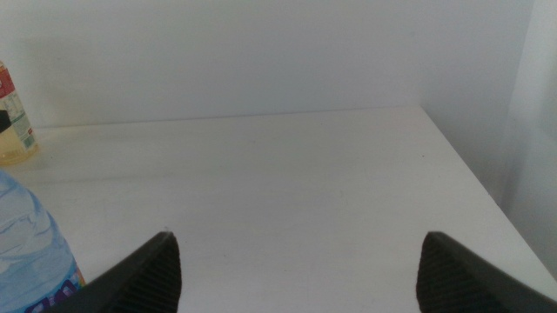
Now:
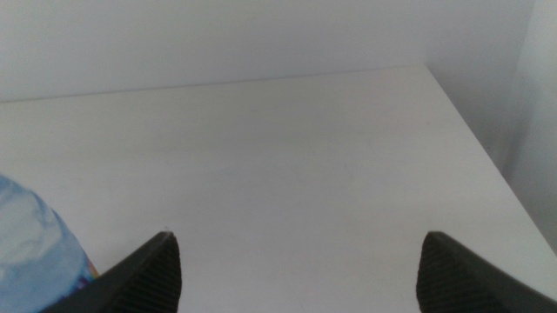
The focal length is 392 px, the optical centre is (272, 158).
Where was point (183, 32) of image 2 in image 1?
[188, 66]
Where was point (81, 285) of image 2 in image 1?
[67, 290]
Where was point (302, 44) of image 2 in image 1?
[301, 81]
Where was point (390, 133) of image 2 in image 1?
[385, 164]
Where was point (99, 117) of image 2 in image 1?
[101, 143]
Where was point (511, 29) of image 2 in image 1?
[502, 73]
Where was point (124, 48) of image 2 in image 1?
[131, 79]
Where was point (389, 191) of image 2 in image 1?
[384, 217]
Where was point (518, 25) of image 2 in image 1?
[508, 69]
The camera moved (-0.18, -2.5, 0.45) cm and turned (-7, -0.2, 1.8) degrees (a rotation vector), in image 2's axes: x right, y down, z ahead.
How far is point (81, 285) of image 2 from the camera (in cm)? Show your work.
In image 1: (67, 290)
Lens distortion: small
Corrected for the turn = (67, 290) rotated by (7, 0.2, -1.8) degrees = (79, 244)
Shift in y = 244 - 285 = -41 px
Pixels from centre = 244 - 158 = 86 px
Depth = (focal length × move down - pixels from centre × move ahead) / shift = (392 × (-2.5) - 86 × 0.45) / (-41) = (-980 - 38.7) / (-41) = -1018.7 / (-41) = 24.8 cm
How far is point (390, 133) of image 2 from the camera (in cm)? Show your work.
In image 1: (385, 164)
Lens distortion: small
Corrected for the turn = (385, 164) rotated by (7, 0.2, -1.8) degrees = (387, 112)
Shift in y = 112 - 133 = -21 px
Pixels from centre = 112 - 158 = -46 px
Depth = (focal length × move down - pixels from centre × move ahead) / shift = (392 × (-2.5) - (-46) × 0.45) / (-21) = (-980 - (-20.7)) / (-21) = -959.3 / (-21) = 45.7 cm
